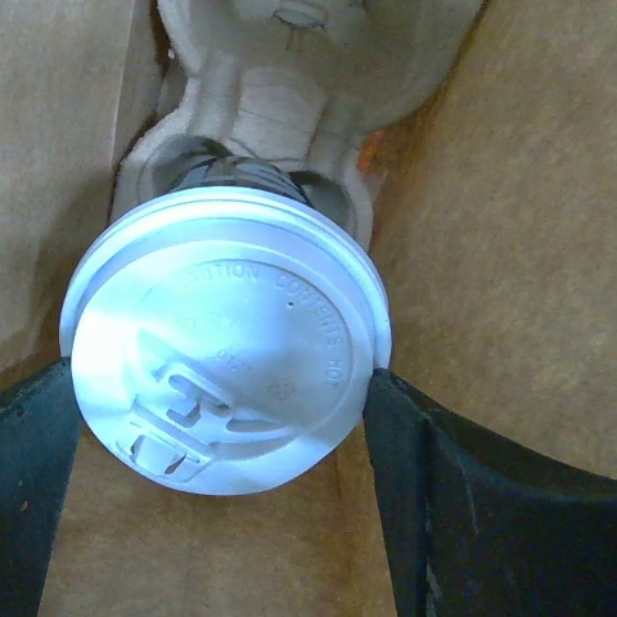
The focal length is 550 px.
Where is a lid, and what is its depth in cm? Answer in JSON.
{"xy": [225, 339], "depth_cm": 13.3}
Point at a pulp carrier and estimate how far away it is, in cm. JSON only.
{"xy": [283, 66], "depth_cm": 20.7}
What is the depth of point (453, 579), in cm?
8.2
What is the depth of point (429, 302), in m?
0.190
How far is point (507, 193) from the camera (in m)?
0.162
